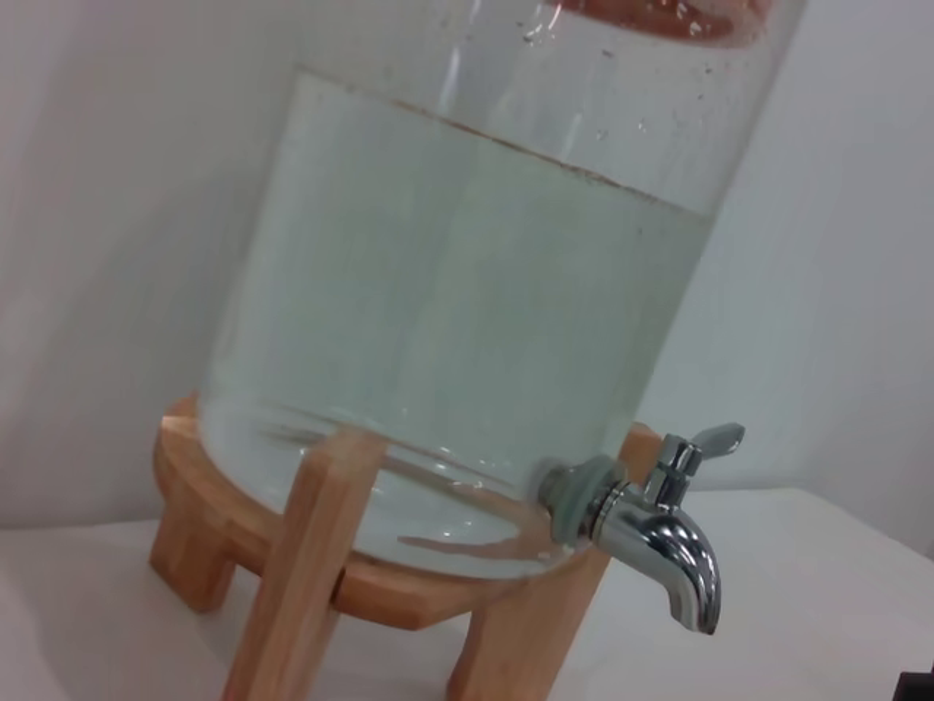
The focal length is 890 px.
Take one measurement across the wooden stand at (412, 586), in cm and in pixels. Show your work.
True size ≈ 18.6 cm
Endpoints: (156, 540), (581, 617)
Size in the image = √((581 − 156)² + (617 − 540)²) = 432 px
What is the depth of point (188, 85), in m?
0.361
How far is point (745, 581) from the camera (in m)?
0.607
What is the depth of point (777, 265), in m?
0.679
